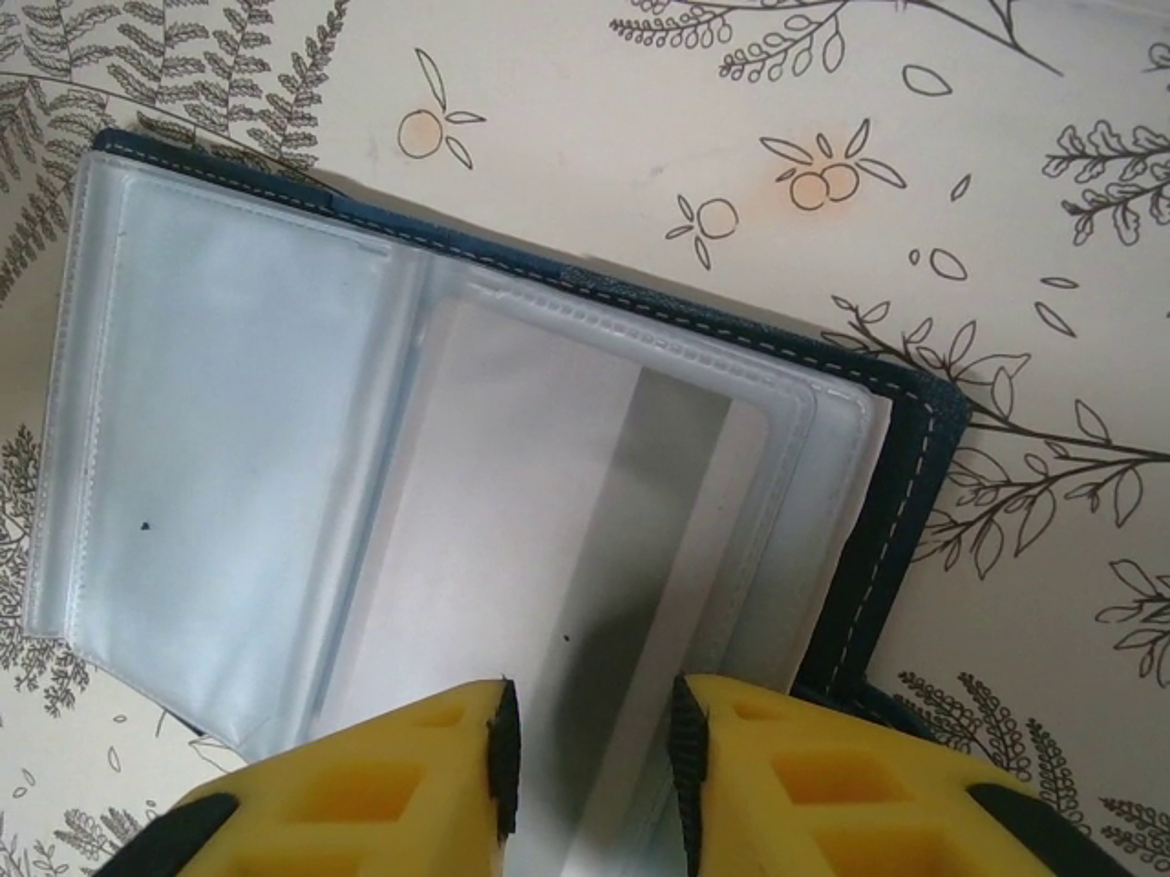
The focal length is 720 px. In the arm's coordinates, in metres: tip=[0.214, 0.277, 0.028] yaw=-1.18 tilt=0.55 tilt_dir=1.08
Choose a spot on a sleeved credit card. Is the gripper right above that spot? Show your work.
Sleeved credit card: pixel (531, 549)
Spot straight below the gripper: (614, 693)
Error right in the image: about -0.014 m
Error up in the image: about 0.020 m
Image right, in the arm's axes = (cos(yaw), sin(yaw)) = (cos(-1.18), sin(-1.18)) = (0.381, -0.925)
Image up, in the arm's axes = (-sin(yaw), cos(yaw)) = (0.925, 0.381)
Move = error right * image right + error up * image up = -0.014 * (0.381, -0.925) + 0.020 * (0.925, 0.381) = (0.013, 0.021) m
New position = tip + move = (0.214, 0.277) + (0.013, 0.021) = (0.227, 0.298) m
Length of the move = sqrt(0.013^2 + 0.021^2) = 0.025 m
Lined up (within 0.02 m)? 0.025 >= 0.02, so no
